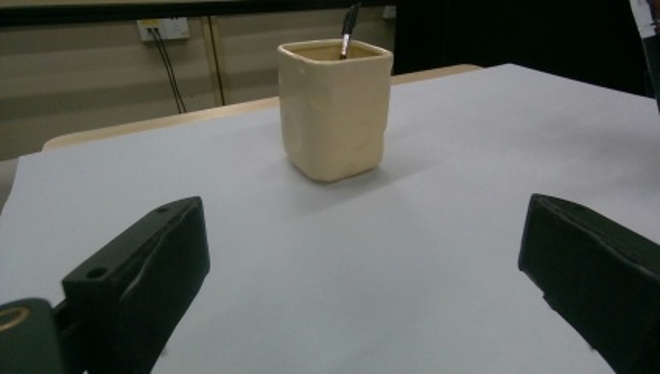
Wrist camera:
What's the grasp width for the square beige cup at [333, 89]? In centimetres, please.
9.5 centimetres
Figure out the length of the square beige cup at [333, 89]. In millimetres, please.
135 millimetres
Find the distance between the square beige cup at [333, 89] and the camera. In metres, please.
0.256 metres
